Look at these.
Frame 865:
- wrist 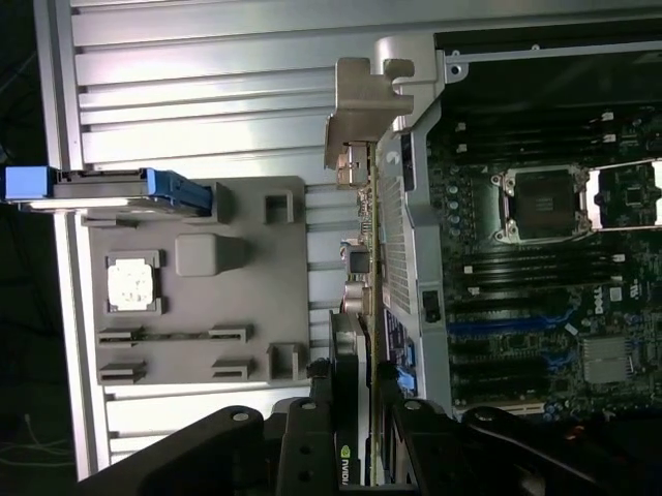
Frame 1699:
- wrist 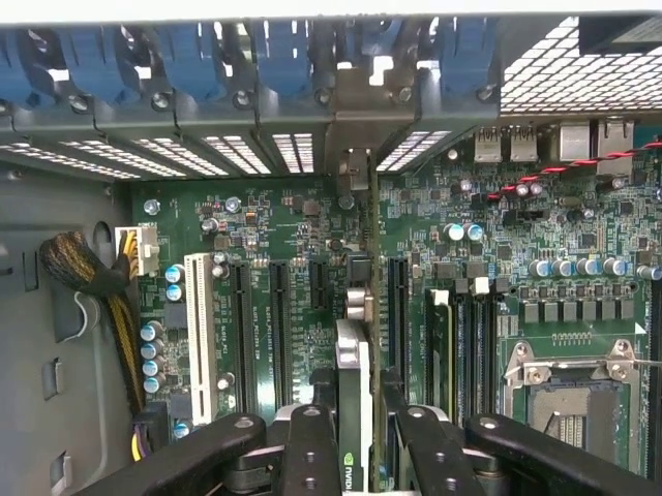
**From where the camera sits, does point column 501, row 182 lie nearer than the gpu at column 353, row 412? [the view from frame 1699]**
No

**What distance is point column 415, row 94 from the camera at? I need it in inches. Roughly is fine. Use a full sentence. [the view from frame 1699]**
In camera coordinates, point column 415, row 94 has a depth of 4 inches.

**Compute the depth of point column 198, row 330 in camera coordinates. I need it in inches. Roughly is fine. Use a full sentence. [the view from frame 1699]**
Measured from the camera, point column 198, row 330 is 8 inches away.

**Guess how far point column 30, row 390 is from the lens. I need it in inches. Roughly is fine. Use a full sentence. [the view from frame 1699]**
Point column 30, row 390 appears at a camera distance of 6 inches.

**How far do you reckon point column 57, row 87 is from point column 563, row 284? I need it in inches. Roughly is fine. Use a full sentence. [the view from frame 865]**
The distance separating point column 57, row 87 and point column 563, row 284 is roughly 22 inches.

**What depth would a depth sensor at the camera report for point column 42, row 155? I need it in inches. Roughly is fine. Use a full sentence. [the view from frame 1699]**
The estimated depth of point column 42, row 155 from the camera is 5 inches.

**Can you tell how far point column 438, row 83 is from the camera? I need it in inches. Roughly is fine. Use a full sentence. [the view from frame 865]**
Point column 438, row 83 appears at a camera distance of 10 inches.

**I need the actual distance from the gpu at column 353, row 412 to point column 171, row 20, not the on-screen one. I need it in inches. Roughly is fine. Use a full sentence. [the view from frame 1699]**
The straight-line distance between the gpu at column 353, row 412 and point column 171, row 20 is 5 inches.

